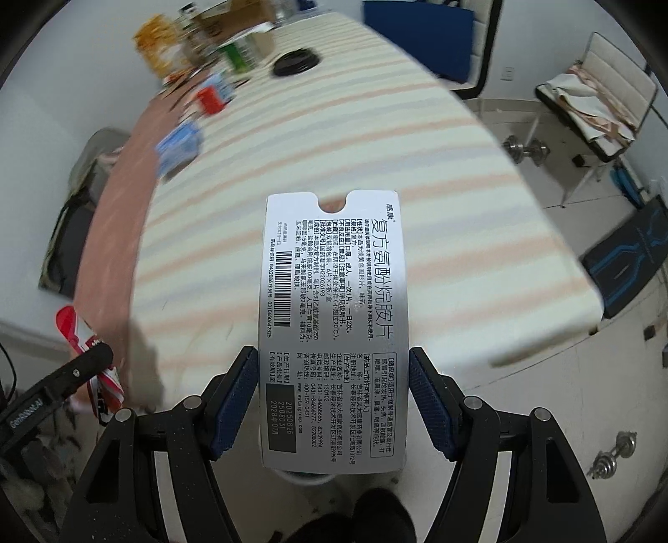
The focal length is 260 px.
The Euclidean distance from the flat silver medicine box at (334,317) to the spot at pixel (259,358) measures 0.039 m.
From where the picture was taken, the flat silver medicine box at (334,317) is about 0.112 m away.
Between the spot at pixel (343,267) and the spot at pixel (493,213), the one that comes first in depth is the spot at pixel (343,267).
